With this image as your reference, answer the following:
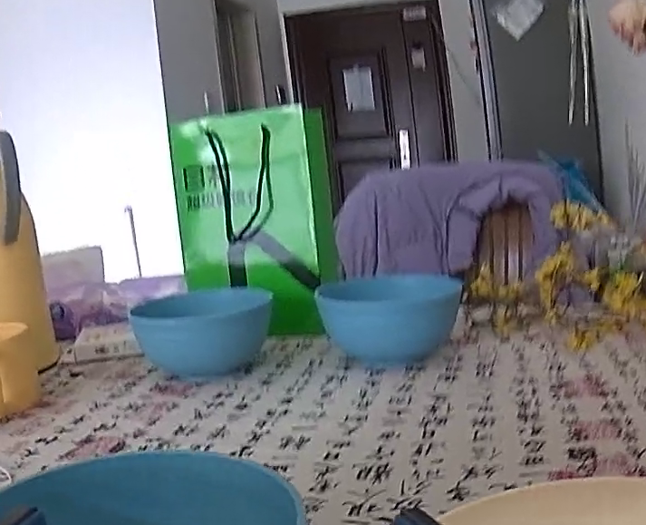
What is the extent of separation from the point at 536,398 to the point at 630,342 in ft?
0.67

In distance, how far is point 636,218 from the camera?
96.77 inches

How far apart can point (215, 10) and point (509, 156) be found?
1892mm

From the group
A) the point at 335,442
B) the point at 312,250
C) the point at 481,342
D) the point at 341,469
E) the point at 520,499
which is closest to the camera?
the point at 520,499

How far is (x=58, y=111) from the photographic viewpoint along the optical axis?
123.76 inches

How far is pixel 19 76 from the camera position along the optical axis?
124.17 inches

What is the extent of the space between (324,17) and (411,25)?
26.80 inches

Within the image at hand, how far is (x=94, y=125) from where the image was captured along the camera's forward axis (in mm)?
3125

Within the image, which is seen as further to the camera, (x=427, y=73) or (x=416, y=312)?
(x=427, y=73)

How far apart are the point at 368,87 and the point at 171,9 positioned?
87.95 inches

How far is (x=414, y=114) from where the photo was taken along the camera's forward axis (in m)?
5.09

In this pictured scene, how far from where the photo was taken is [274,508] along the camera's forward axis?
0.888 feet

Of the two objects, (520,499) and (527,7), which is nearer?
(520,499)

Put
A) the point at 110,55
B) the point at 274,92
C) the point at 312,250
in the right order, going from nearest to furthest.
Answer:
the point at 312,250
the point at 110,55
the point at 274,92

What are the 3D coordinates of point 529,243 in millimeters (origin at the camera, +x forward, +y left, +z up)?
(1349, -427, 47)

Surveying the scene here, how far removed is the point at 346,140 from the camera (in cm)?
523.0

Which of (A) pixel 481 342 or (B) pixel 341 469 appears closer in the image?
(B) pixel 341 469

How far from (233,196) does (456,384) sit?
36.4 cm

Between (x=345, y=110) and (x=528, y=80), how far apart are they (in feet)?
7.24

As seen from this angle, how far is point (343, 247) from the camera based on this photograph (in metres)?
1.48

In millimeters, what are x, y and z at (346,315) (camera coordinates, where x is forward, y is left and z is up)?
(634, -22, -50)

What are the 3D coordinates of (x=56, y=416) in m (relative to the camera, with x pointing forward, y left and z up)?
(0.577, 0.245, -0.140)

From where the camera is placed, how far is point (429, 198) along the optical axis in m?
1.45
